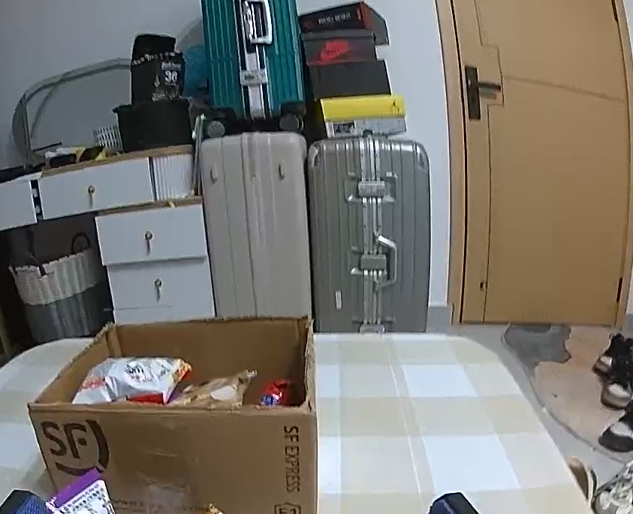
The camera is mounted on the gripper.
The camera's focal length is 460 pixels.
1. Which lies at a shorter distance from the camera: the surface at (125, 186) or the SF cardboard box at (187, 450)?
the SF cardboard box at (187, 450)
2. Straight-line distance, the surface at (55, 311) to the SF cardboard box at (187, 450) (meters)?
1.5m
3. What is the distance between the camera and the surface at (315, 281) (meters)?
1.5m
